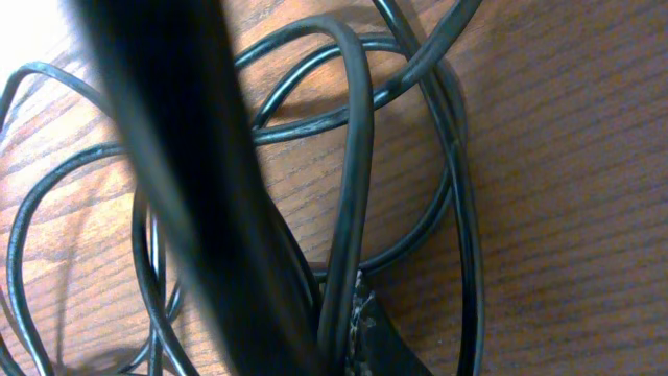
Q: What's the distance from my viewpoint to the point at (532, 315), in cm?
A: The depth is 7.9 cm.
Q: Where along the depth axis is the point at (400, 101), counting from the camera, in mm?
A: The camera is 94 mm from the point at (400, 101).
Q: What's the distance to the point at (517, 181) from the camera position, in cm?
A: That's 8.2 cm.
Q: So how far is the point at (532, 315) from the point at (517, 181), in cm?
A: Somewhere around 3.2 cm.
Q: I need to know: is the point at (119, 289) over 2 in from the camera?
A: Yes
